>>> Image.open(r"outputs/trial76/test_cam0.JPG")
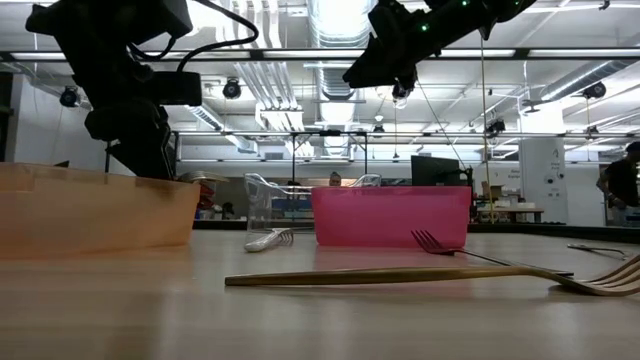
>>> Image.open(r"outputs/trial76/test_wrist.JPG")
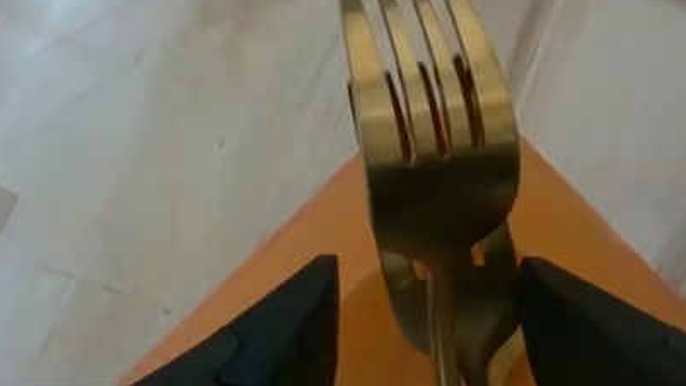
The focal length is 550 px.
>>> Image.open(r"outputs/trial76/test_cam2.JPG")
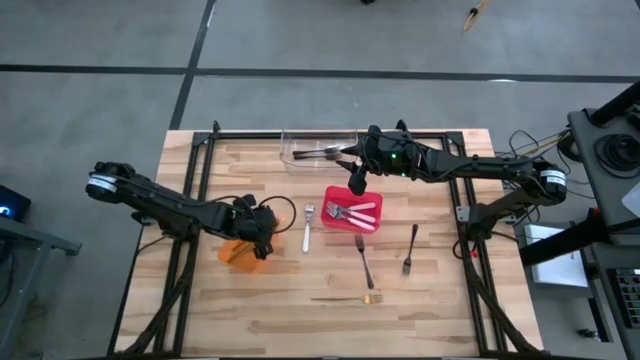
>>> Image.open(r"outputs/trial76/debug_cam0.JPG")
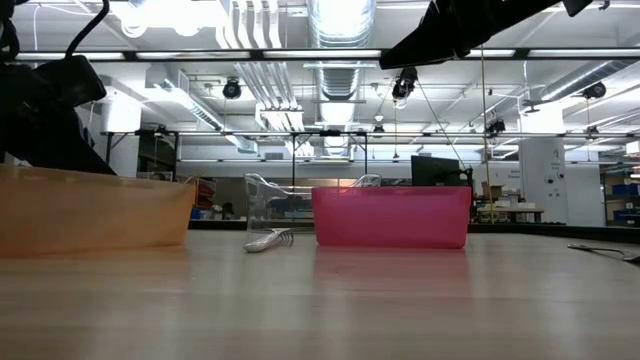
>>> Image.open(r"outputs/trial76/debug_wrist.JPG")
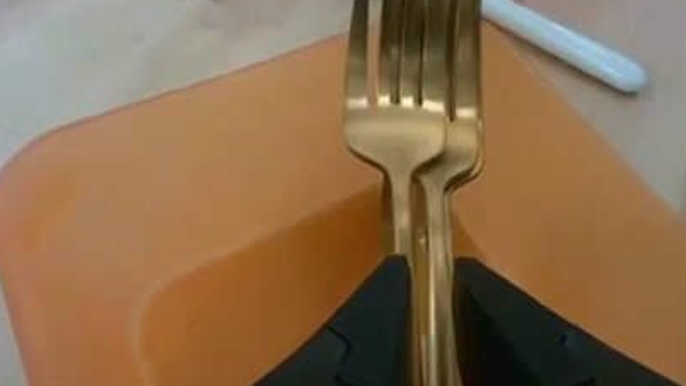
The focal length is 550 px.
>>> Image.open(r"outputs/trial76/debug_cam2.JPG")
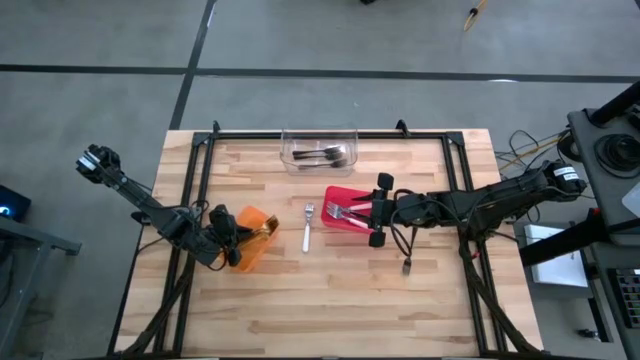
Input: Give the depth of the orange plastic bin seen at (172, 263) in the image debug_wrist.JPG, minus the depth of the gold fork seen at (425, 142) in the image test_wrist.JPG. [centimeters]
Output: 8
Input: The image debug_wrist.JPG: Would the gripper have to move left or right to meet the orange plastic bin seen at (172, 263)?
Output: left
